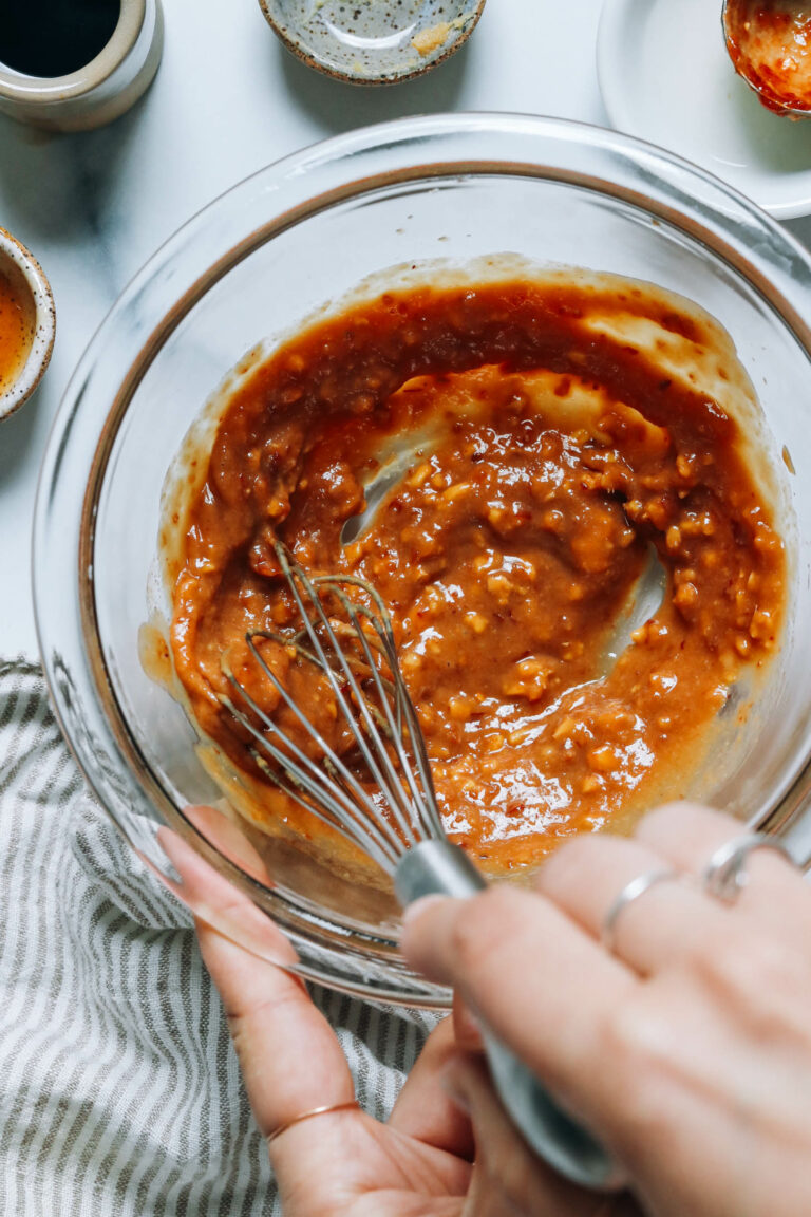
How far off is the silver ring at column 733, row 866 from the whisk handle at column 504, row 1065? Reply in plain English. approx 6.7 cm
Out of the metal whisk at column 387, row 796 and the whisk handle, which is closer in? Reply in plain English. The whisk handle is the nearer one.
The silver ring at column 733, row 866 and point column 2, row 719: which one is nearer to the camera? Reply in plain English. Looks like the silver ring at column 733, row 866.
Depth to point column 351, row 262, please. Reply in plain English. 52.9 cm from the camera.
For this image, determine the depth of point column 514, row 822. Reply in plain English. Close to 55.9 cm.
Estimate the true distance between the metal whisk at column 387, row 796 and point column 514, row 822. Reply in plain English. That's roughly 8.7 cm.
